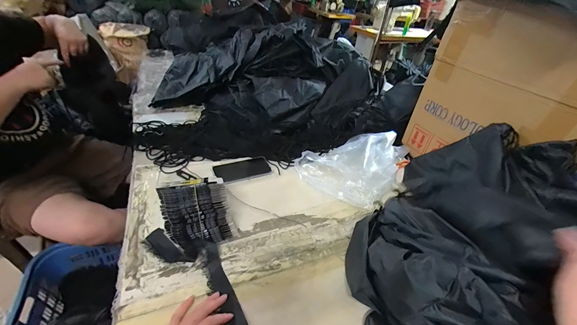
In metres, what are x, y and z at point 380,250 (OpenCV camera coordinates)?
(0.146, 0.140, 0.410)

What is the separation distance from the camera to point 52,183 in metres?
0.802

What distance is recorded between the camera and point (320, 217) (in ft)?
1.990

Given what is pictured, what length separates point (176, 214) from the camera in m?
0.487

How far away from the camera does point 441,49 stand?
692 mm

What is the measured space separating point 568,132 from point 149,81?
54.42 inches

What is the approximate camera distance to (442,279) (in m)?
0.317

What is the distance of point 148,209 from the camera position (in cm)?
58.0

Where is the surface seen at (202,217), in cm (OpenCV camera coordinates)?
(-16.8, 10.8, 50.4)

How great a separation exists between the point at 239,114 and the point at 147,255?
0.482 meters

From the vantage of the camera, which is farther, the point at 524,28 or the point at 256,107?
the point at 256,107

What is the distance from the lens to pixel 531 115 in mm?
553

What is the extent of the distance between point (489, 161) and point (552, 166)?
10.3 cm

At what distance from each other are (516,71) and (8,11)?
8.263 ft

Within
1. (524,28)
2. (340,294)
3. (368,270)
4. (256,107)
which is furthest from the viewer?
(256,107)

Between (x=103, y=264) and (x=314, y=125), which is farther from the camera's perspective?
(x=103, y=264)

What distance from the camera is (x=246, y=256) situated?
1.665 feet

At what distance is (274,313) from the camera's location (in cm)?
43.3

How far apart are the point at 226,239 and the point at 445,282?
1.256 ft

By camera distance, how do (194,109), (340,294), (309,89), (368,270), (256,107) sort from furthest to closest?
(194,109), (309,89), (256,107), (340,294), (368,270)

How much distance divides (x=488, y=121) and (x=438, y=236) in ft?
1.332

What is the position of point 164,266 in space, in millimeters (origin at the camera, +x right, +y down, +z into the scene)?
(-226, 191, 473)

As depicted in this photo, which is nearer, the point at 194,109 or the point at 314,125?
the point at 314,125
